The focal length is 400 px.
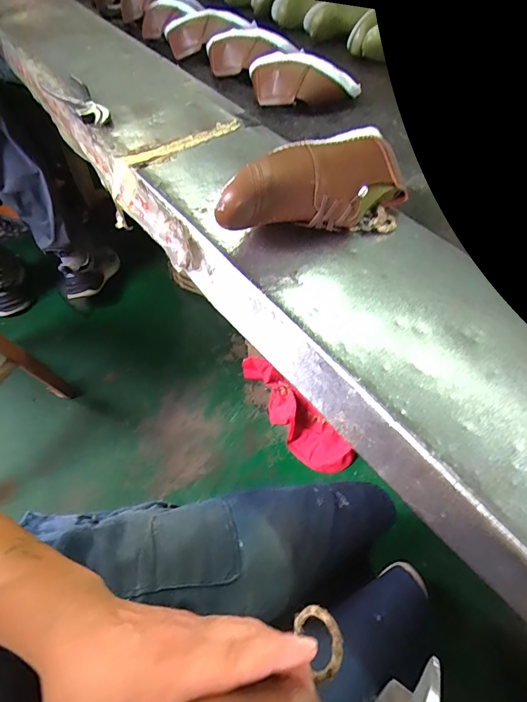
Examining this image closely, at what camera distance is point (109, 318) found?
122.4 cm

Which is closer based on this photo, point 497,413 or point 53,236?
point 497,413

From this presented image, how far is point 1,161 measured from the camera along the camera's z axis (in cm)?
92.7

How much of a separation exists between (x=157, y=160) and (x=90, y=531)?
0.460m

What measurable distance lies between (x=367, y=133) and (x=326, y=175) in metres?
0.108

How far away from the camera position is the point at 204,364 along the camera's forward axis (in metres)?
1.150

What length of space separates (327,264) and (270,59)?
0.451m

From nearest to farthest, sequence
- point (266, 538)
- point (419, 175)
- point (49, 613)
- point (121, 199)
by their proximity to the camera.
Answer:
point (49, 613)
point (266, 538)
point (121, 199)
point (419, 175)

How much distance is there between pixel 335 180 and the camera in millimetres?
406

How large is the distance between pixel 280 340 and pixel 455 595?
2.500 feet

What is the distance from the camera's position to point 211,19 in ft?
2.425

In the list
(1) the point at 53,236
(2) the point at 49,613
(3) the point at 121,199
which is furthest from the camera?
(1) the point at 53,236

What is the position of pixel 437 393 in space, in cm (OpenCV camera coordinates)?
(14.9, 3.6, 34.5)

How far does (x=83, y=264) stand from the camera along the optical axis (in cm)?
113.7

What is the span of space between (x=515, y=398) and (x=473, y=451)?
2.62 inches

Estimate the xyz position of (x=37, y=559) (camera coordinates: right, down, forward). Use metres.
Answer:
(-0.153, 0.142, 0.272)

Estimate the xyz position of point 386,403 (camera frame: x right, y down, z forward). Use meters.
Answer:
(0.102, 0.044, 0.334)

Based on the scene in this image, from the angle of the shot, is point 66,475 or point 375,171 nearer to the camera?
point 375,171

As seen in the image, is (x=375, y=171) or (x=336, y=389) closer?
(x=336, y=389)

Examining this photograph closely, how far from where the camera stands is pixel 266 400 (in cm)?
107.9

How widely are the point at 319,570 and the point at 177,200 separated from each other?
46.0cm

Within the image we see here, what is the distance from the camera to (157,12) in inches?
30.30

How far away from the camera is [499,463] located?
0.311 m
